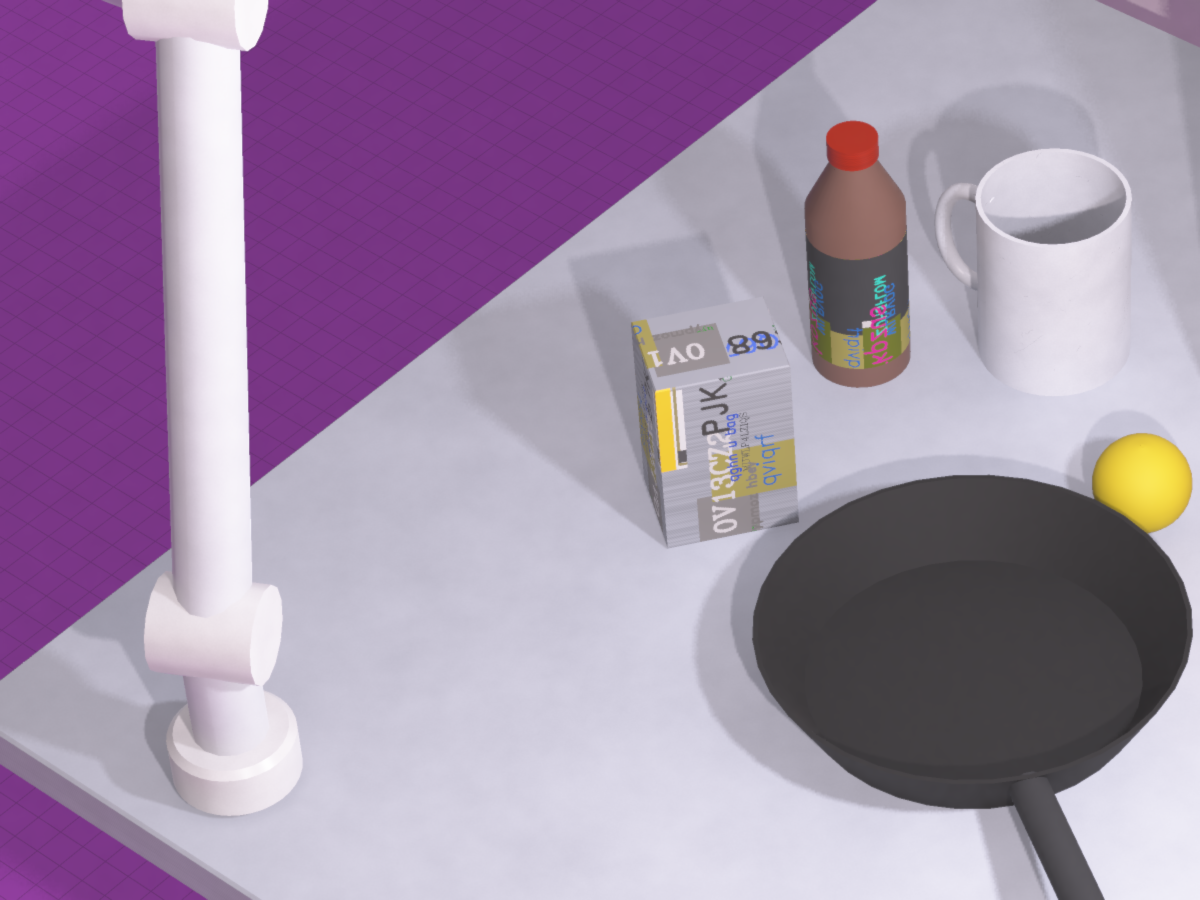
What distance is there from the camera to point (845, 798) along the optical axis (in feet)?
8.56

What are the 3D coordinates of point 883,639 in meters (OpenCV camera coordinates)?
(0.158, 0.105, 2.689)

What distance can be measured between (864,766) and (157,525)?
156.0 cm

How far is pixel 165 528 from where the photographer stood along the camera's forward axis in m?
4.04

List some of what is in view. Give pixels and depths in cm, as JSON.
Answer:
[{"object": "box", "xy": [716, 421], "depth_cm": 270.3}, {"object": "mug", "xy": [1048, 269], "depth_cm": 276.9}]

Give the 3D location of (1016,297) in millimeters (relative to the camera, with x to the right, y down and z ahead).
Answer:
(241, -88, 2792)

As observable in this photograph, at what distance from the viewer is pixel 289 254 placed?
4.29m

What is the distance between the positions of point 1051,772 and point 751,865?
168mm

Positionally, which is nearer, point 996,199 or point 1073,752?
point 1073,752

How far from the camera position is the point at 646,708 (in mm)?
2668

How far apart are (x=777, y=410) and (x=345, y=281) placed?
1585mm

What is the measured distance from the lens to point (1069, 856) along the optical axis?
248.7 centimetres

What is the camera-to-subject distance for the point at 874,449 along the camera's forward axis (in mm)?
2811

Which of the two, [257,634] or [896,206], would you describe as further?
[896,206]

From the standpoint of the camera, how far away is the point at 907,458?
280.3 cm

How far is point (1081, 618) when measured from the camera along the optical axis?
8.829 feet

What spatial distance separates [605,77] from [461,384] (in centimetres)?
159.7
